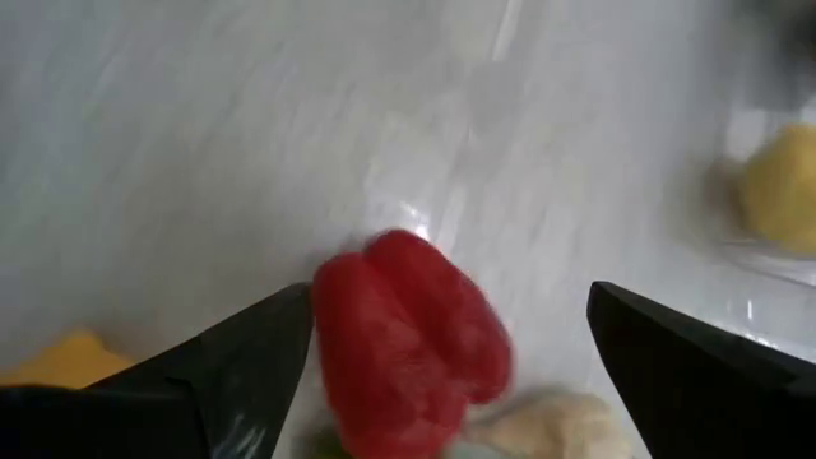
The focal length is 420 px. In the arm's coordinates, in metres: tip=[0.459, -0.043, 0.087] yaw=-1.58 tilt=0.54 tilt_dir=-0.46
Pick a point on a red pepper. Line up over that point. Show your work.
Red pepper: pixel (407, 338)
Going straight down, the gripper lands at: (419, 299)
Gap right in the picture: about -0.006 m
Gap up in the picture: about -0.012 m
Picture right, in the arm's axes = (cos(yaw), sin(yaw)) = (cos(-1.58), sin(-1.58)) = (-0.009, -1.000)
Picture up, in the arm's axes = (-sin(yaw), cos(yaw)) = (1.000, -0.009)
Move = gap right * picture right + gap up * picture up = -0.006 * (-0.009, -1.000) + (-0.012) * (1.000, -0.009) = (-0.012, 0.006) m
Target = tip + move = (0.459, -0.043) + (-0.012, 0.006) = (0.447, -0.037) m
Length of the move = sqrt((-0.012)^2 + 0.006^2) = 0.013 m
Lined up before the move (within 0.02 m)? 0.013 < 0.02, so yes
